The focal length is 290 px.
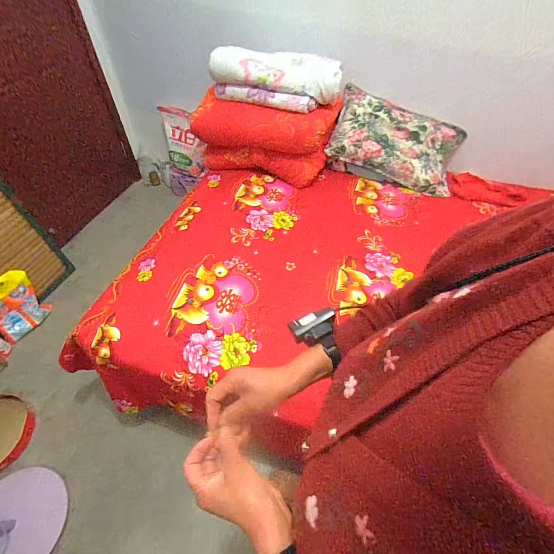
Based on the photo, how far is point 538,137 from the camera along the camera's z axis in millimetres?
1479

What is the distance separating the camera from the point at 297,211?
1.281m

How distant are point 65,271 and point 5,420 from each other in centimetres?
70.2

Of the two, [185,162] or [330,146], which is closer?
[330,146]

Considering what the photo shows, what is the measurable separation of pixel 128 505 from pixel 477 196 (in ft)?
6.417

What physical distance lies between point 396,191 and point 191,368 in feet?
3.963

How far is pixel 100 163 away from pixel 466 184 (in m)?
2.166

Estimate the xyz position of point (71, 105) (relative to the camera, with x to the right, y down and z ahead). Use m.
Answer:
(-1.141, -0.953, 1.634)

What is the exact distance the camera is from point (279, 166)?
133.6 cm

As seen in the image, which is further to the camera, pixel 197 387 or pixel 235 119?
pixel 235 119

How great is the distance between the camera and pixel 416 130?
4.610 ft

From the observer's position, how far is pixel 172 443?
49.71 inches

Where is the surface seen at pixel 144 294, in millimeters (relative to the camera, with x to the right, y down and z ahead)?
(-440, 57, 979)

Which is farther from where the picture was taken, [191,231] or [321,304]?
[191,231]

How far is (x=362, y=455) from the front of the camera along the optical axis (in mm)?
208

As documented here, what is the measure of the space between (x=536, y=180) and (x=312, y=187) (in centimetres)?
119.5

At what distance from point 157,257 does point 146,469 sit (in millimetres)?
840

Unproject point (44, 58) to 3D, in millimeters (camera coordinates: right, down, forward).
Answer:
(-1134, -1065, 1432)

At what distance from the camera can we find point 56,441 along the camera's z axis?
3.525ft

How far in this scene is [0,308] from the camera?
128.2 cm

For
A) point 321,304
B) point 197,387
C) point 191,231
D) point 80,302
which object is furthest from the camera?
point 80,302

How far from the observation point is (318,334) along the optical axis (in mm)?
411

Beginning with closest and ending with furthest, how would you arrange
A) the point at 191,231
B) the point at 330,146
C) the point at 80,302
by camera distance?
the point at 191,231
the point at 330,146
the point at 80,302
